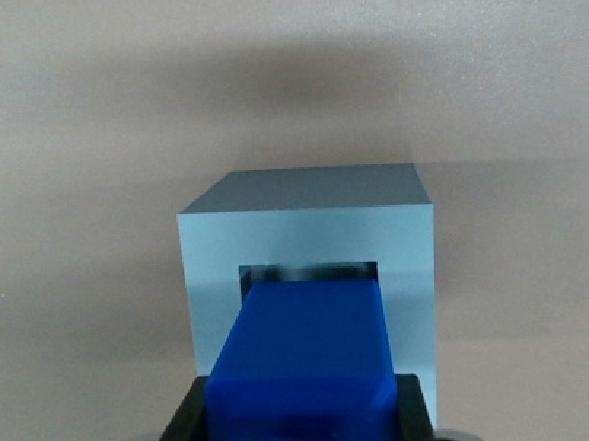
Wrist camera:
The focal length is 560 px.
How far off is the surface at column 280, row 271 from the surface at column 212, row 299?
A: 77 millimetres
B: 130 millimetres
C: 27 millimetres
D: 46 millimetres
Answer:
C
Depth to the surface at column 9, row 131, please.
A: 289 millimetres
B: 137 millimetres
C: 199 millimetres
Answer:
A
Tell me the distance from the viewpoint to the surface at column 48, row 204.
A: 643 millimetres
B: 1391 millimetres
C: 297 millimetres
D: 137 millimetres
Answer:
C
